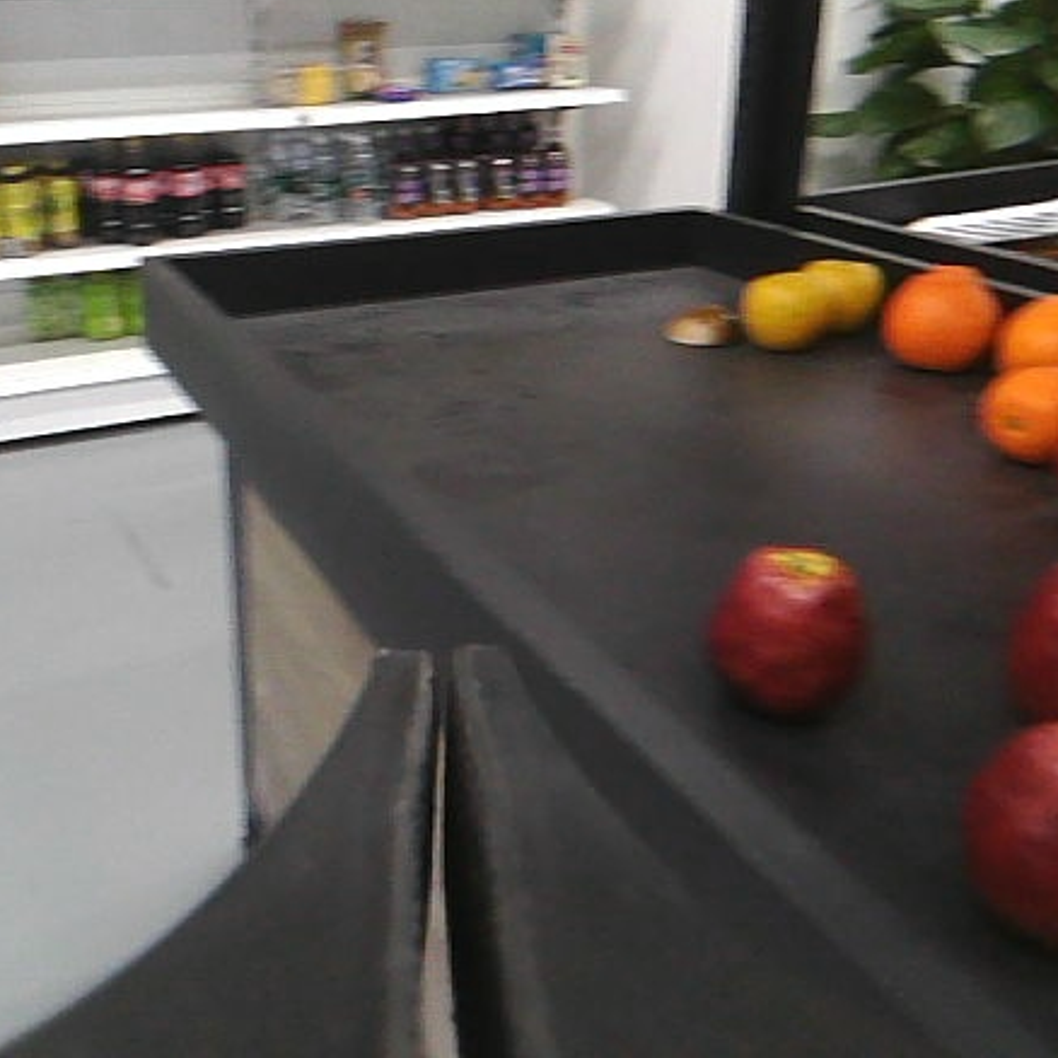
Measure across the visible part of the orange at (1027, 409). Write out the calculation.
True span ≈ 7.1 cm
Edge pixels: (1001, 448), (1057, 367)
Apparent span = √((1057 − 1001)² + (448 − 367)²) = 98 px
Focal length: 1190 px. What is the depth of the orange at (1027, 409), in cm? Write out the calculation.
Depth = focal length × true span / apparent span = 1190 × 7.1 / 98 = 86.2 cm
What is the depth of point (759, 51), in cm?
141.3
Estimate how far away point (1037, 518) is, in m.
0.813
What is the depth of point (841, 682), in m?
0.571
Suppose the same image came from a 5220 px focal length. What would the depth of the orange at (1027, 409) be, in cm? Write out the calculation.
Depth = focal length × true span / apparent span = 5220 × 7.1 / 98 = 378.2 cm
